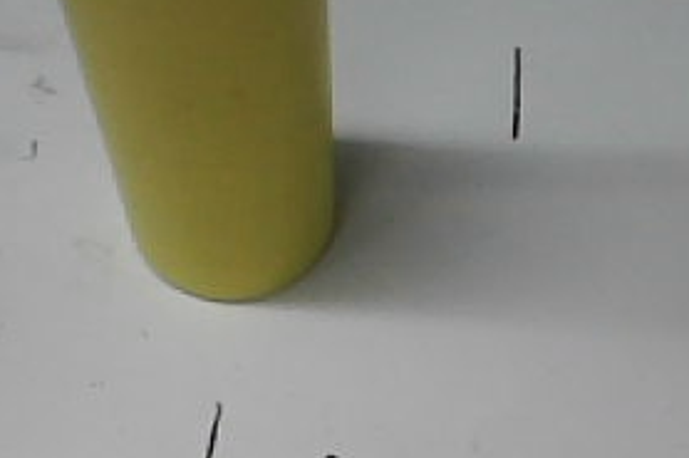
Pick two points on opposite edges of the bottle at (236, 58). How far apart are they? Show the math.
Physical span: about 5.8 cm
Endpoints: (83, 64), (328, 56)
Span in the image = sqrt((328 - 83)^2 + (64 - 56)^2) = 245 px
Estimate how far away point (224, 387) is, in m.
0.355
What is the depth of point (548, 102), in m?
0.404
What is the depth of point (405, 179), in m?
0.389
